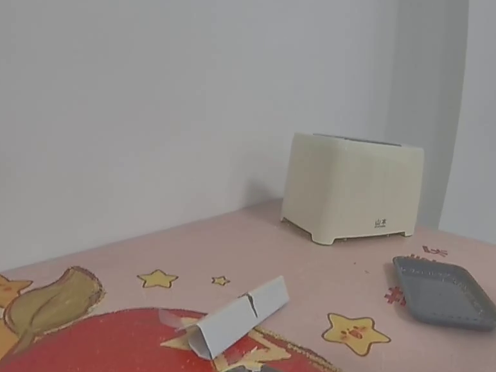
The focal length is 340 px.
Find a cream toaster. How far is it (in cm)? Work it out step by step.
Pixel: (350, 187)
Endpoints: (346, 239), (359, 140)
Apparent size = sqrt((359 - 346)**2 + (239 - 140)**2) = 100 px
Actual size ~ 15.1 cm
Depth = focal length * actual size / apparent size = 340 * 15.1 / 100 = 51.3 cm
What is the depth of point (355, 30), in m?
0.894
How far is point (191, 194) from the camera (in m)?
0.526
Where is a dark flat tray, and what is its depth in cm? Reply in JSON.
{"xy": [446, 311], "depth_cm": 31.5}
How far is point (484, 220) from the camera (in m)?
1.146
